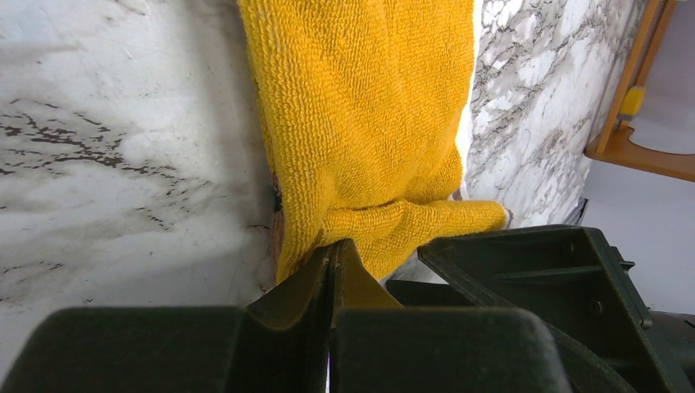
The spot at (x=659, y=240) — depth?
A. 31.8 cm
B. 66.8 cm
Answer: B
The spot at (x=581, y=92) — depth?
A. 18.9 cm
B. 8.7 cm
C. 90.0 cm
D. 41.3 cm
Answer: D
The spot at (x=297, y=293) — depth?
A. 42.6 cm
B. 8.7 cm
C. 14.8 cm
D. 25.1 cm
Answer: B
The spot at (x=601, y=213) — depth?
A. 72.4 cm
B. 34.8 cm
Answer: A
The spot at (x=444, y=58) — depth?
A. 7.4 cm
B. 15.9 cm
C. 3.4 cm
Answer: B
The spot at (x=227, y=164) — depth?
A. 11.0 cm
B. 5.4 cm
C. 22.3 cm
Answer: A
